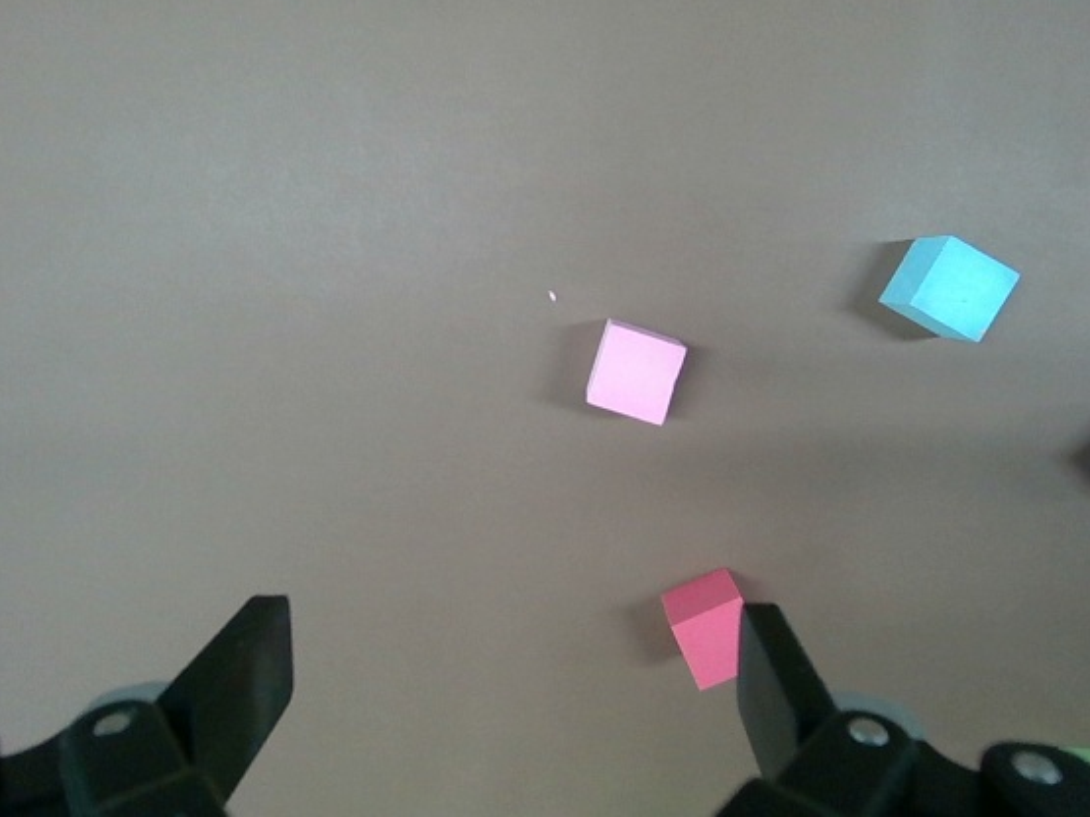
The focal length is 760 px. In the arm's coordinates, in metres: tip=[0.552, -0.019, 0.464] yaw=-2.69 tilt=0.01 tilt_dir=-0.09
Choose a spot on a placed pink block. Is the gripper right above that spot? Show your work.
Placed pink block: pixel (639, 364)
Where the gripper would land: (558, 383)
Gap right in the image ≈ 0.061 m
Gap up in the image ≈ 0.020 m
Image right, in the arm's axes = (cos(yaw), sin(yaw)) = (cos(-2.69), sin(-2.69)) = (-0.900, -0.436)
Image up, in the arm's axes = (-sin(yaw), cos(yaw)) = (0.436, -0.900)
Move = gap right × image right + gap up × image up = 0.061 × (-0.900, -0.436) + 0.020 × (0.436, -0.900) = (-0.046, -0.045) m
Goal = tip + move = (0.552, -0.019) + (-0.046, -0.045) = (0.506, -0.064) m
Length of the move = √((-0.046)² + (-0.045)²) = 0.064 m
Lined up (within 0.02 m)? 0.064 ≥ 0.02, so no
